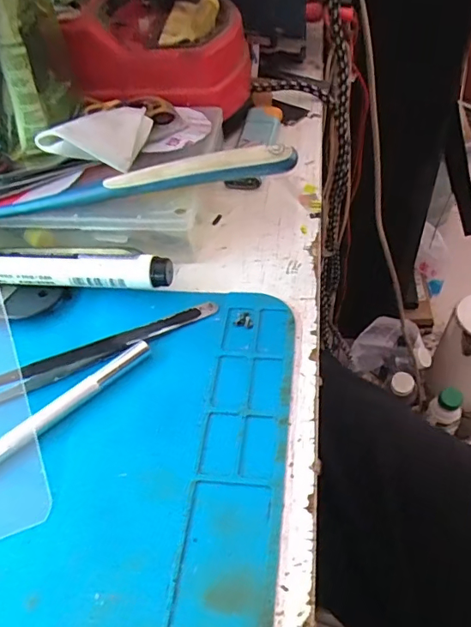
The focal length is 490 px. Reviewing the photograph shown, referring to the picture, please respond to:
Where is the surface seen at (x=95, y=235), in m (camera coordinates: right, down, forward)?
(-0.068, -0.038, 0.244)

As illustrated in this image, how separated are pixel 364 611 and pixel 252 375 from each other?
29.3cm

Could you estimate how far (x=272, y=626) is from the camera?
5.67 inches

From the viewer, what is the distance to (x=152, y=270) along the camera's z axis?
0.749ft

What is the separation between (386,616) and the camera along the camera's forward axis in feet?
1.235

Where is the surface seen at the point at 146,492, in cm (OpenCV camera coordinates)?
(-3.2, 6.5, 17.6)

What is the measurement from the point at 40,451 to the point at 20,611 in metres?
0.053

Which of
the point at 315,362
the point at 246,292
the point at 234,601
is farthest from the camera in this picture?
the point at 246,292

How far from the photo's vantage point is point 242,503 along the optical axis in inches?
6.67

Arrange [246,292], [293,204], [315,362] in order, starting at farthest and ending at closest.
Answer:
1. [293,204]
2. [246,292]
3. [315,362]

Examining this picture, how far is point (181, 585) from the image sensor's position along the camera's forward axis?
154mm

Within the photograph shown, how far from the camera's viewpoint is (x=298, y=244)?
25.6 cm

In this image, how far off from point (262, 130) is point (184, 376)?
18.3 cm

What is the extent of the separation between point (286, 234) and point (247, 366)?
0.287 ft

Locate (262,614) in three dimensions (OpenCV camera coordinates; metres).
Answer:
(0.008, 0.092, 0.146)

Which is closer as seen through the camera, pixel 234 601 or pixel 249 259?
pixel 234 601

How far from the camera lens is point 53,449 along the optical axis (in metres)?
0.187

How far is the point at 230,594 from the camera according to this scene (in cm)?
15.1

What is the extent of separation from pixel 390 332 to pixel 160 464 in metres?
0.884

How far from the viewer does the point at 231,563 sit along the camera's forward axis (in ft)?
0.515

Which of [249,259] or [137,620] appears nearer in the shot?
[137,620]

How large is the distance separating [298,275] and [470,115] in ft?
4.774

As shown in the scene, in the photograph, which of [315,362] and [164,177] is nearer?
[315,362]
